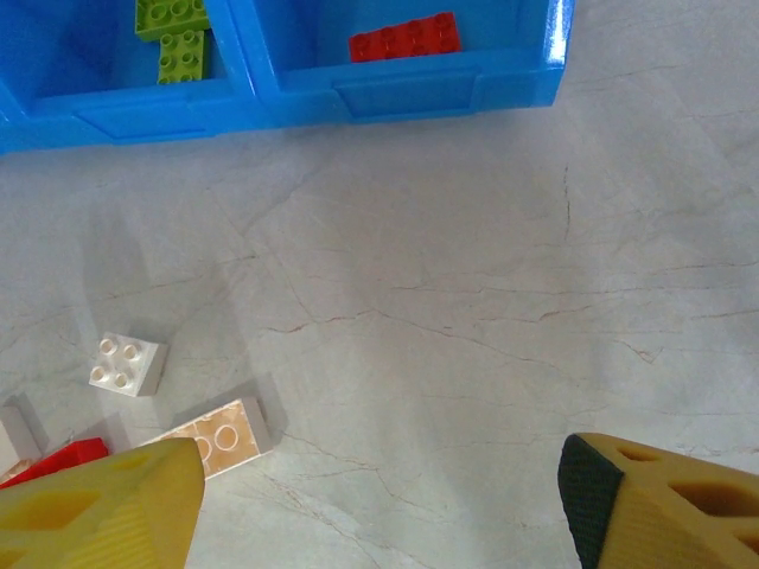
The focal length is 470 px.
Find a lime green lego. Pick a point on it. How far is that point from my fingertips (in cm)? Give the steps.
Where the fingertips would meet: at (381, 461), depth ~ 9.3 cm
Lime green lego: at (183, 62), depth ~ 30.4 cm
Forward = object depth - fingertip depth = 30.4 - 9.3 = 21.1 cm
Right of the fingertips ~ -12.7 cm
Down from the fingertips ~ -18.2 cm
Straight-line distance = sqrt(forward**2 + right**2 + down**2) = sqrt(21.1**2 + (-12.7)**2 + (-18.2)**2) = 30.6 cm
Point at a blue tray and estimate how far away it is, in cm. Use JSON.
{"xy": [77, 71], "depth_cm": 30.1}
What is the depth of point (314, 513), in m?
0.25
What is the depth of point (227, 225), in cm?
29.4
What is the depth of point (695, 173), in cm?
24.9
